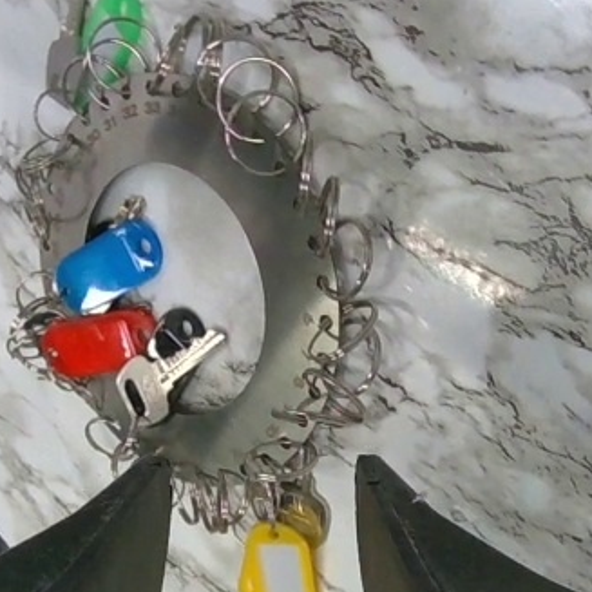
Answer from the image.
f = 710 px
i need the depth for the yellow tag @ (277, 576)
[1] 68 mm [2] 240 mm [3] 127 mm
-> 2
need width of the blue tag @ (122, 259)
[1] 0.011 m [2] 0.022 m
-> 2
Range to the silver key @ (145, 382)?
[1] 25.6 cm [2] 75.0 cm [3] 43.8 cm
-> 1
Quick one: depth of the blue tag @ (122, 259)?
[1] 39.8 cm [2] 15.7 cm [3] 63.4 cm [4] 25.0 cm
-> 4
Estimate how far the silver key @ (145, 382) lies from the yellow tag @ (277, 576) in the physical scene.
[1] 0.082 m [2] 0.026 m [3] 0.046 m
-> 1
